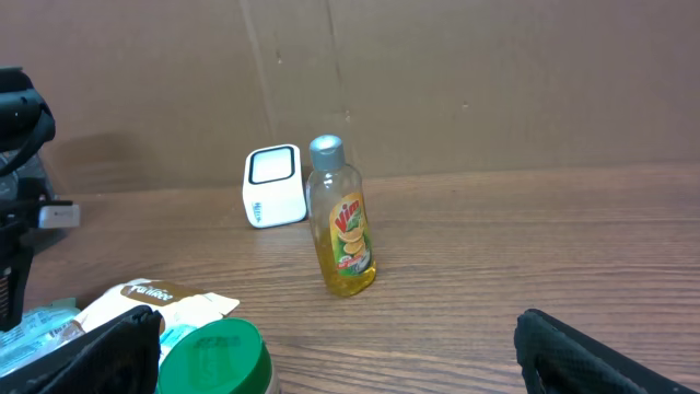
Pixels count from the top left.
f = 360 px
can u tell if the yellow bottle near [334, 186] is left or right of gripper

Left

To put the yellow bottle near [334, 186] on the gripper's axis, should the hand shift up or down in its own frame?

Down

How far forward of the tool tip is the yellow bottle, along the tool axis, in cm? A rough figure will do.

23 cm

